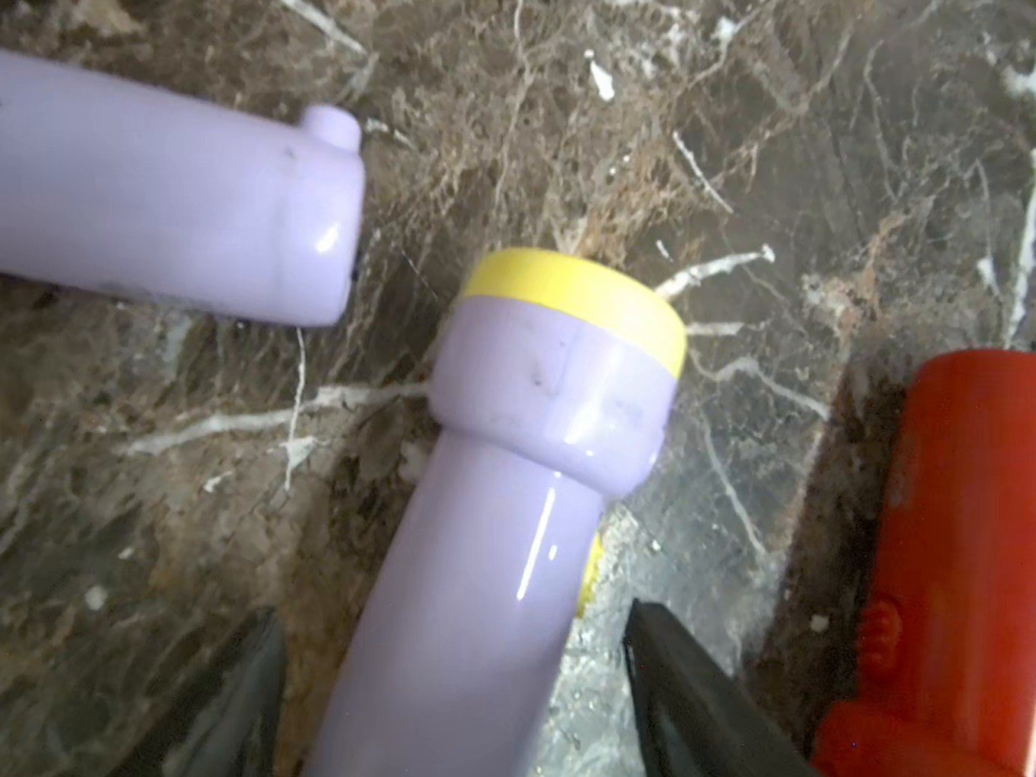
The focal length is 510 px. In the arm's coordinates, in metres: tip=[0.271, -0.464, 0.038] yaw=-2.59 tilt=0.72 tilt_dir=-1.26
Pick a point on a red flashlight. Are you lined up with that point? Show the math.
Red flashlight: pixel (983, 560)
Going straight down, the gripper lands at: (455, 633)
Error right in the image ≈ 0.115 m
Error up in the image ≈ 0.010 m
Image right, in the arm's axes = (cos(yaw), sin(yaw)) = (cos(-2.59), sin(-2.59)) = (-0.852, -0.524)
Image up, in the arm's axes = (-sin(yaw), cos(yaw)) = (0.524, -0.852)
Move = error right × image right + error up × image up = 0.115 × (-0.852, -0.524) + 0.010 × (0.524, -0.852) = (-0.093, -0.069) m
Target = tip + move = (0.271, -0.464) + (-0.093, -0.069) = (0.178, -0.533) m
Distance to move = √((-0.093)² + (-0.069)²) = 0.116 m
Lined up (within 0.02 m)? 0.116 ≥ 0.02, so no
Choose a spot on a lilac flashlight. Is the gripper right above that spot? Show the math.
Lilac flashlight: pixel (522, 479)
Going straight down, the gripper lands at: (455, 633)
Error right in the image ≈ 0.007 m
Error up in the image ≈ 0.026 m
Image right, in the arm's axes = (cos(yaw), sin(yaw)) = (cos(-2.59), sin(-2.59)) = (-0.852, -0.524)
Image up, in the arm's axes = (-sin(yaw), cos(yaw)) = (0.524, -0.852)
Move = error right × image right + error up × image up = 0.007 × (-0.852, -0.524) + 0.026 × (0.524, -0.852) = (0.008, -0.026) m
Target = tip + move = (0.271, -0.464) + (0.008, -0.026) = (0.279, -0.490) m
Distance to move = √(0.008² + (-0.026)²) = 0.027 m
Lined up (within 0.02 m)? 0.027 ≥ 0.02, so no
